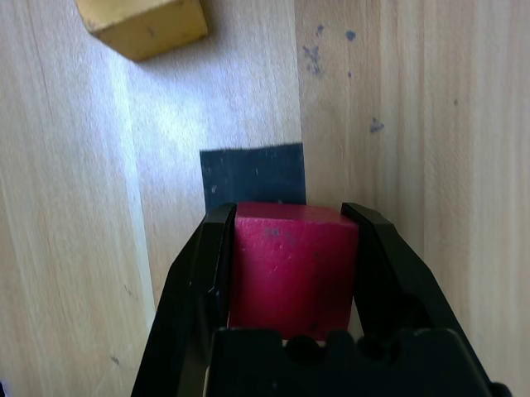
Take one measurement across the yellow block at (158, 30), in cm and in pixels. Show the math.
True size: about 4.9 cm
Edges: (88, 30), (207, 30)
Size in the image = 207 - 88 = 119 px
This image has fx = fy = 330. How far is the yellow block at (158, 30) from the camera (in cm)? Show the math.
Depth = focal length * true size / size in the image = 330 * 4.9 / 119 = 13.6 cm
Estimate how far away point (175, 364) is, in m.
0.064
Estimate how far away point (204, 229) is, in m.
0.104
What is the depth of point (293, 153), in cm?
15.7
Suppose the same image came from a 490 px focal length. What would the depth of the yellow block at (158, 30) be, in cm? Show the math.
Depth = focal length * true size / size in the image = 490 * 4.9 / 119 = 20.2 cm
